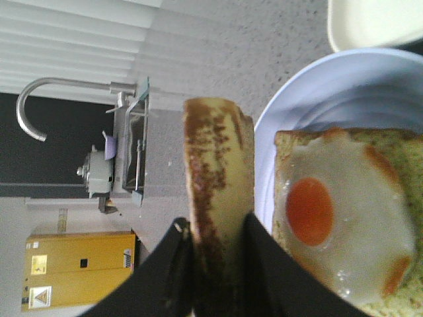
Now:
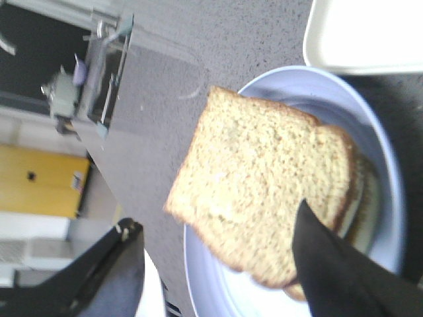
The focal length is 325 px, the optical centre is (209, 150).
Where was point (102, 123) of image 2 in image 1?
[136, 191]
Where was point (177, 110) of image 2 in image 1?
hidden
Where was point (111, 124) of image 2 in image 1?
[144, 189]
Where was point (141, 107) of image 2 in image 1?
[169, 163]
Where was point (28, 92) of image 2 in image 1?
[67, 179]
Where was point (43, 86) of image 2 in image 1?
[78, 169]
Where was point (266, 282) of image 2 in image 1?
out of view
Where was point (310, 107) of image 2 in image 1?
[359, 100]
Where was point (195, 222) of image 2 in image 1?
hidden
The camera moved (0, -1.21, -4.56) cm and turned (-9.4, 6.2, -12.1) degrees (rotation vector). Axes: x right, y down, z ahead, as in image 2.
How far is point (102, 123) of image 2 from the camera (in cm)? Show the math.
Same point in image 1: (136, 191)
Lens distortion: small
Without the rotation = (136, 191) rotated by (9.4, -6.2, 12.1) degrees = (97, 118)
Parallax in x = 97 - 102 = -5 px, too small to triangulate
Depth: about 96.3 cm
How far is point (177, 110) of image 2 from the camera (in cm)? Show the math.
Same point in image 1: hidden, so can't triangulate
Depth: about 48.3 cm
